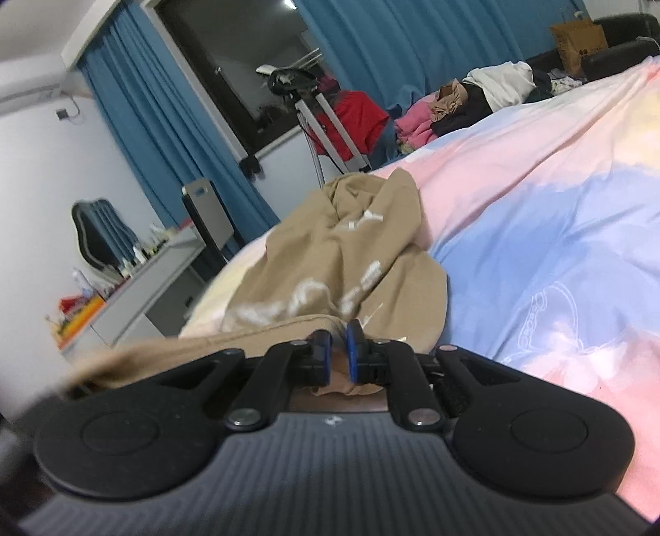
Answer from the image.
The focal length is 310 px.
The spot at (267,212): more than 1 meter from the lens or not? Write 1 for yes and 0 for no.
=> 1
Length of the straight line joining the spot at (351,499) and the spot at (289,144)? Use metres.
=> around 1.82 meters
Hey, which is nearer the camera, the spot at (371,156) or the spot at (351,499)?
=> the spot at (351,499)
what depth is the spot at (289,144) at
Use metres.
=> around 1.70 meters
